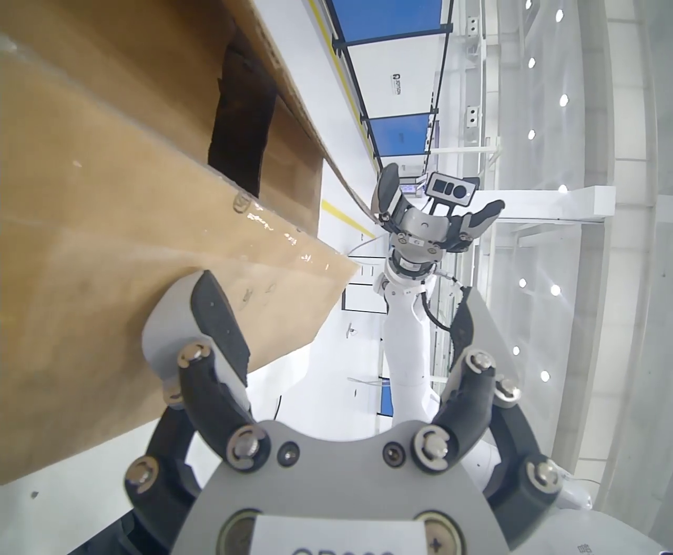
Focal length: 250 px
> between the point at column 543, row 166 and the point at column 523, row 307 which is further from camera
The point at column 523, row 307.
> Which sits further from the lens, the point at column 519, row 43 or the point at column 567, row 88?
The point at column 519, row 43.
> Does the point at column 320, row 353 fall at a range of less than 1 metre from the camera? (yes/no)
No.
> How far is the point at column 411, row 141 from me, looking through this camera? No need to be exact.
Approximately 3.9 metres.
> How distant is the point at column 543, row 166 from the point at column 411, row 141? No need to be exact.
Approximately 2.7 metres.
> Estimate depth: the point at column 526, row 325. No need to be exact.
Approximately 5.3 metres.
